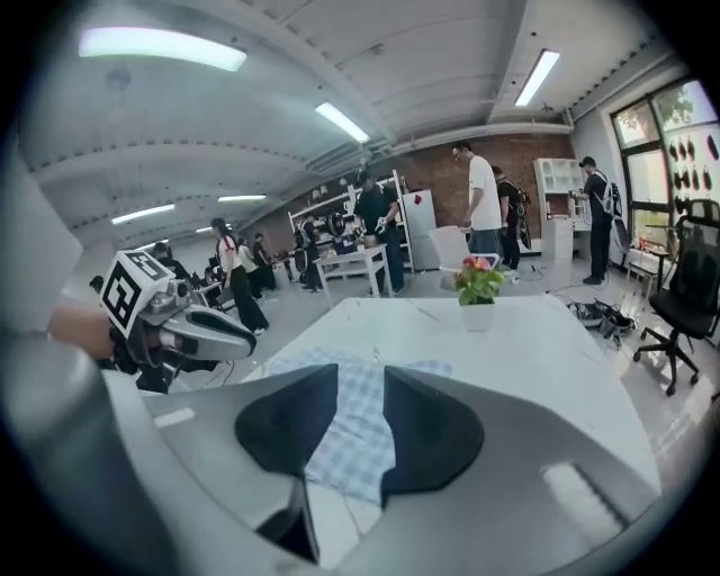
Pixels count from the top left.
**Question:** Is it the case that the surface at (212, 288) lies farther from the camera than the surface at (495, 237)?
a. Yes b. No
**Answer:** a.

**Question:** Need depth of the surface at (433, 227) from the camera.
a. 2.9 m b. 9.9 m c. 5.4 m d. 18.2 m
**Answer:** a.

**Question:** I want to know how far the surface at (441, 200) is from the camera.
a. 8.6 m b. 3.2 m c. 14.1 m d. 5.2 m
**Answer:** b.

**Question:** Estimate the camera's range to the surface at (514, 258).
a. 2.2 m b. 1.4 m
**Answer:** a.

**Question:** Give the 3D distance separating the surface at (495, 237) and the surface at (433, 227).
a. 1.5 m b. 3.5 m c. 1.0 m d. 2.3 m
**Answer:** a.

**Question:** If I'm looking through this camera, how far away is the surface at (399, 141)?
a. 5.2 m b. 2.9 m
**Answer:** b.

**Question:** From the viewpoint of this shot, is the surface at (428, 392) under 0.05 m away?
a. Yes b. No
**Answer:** b.

